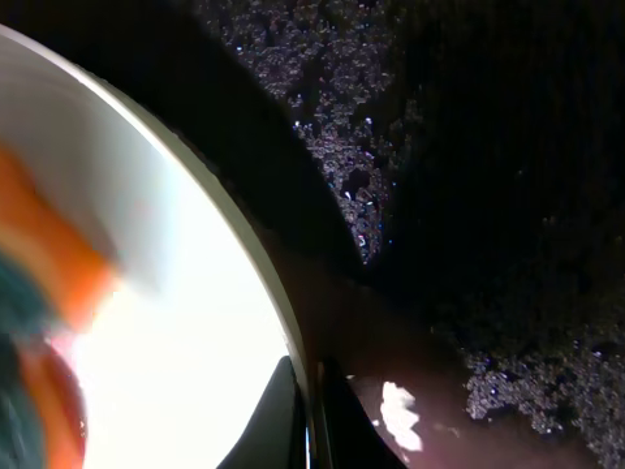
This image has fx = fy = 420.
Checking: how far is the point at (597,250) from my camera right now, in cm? 8
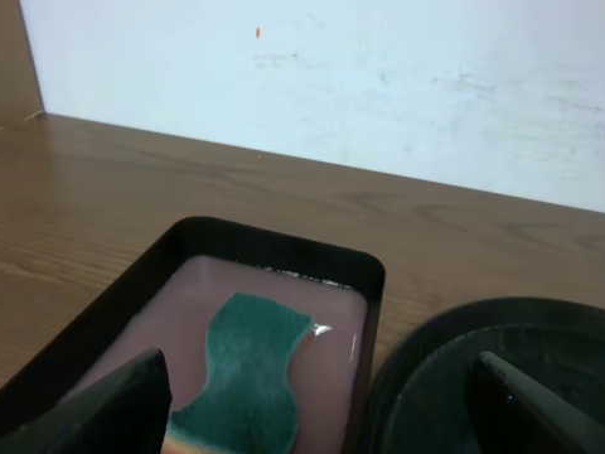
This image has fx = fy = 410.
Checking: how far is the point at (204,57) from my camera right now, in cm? 56
